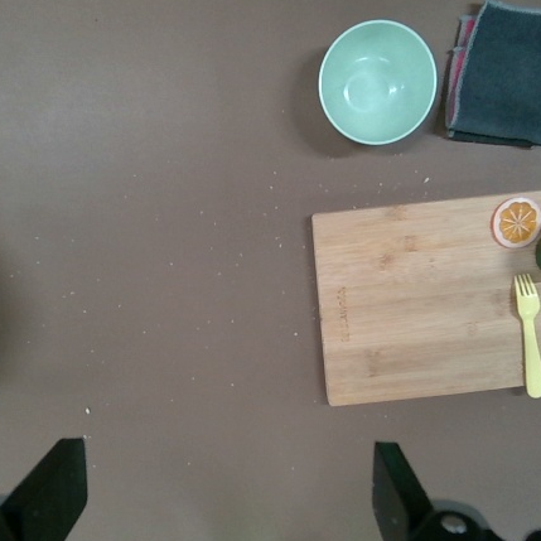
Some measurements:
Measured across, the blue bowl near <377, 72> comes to 0.12 m.
